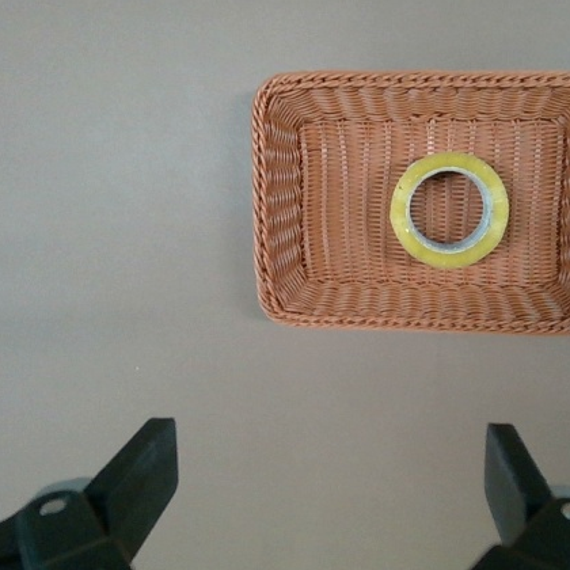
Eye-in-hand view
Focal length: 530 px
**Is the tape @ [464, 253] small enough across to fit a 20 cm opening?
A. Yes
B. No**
A.

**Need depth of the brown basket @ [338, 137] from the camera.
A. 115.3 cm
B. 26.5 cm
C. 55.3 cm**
C.

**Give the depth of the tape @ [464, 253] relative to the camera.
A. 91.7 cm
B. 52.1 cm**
B.

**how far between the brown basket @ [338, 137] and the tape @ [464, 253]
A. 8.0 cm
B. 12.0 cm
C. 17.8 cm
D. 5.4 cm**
C.

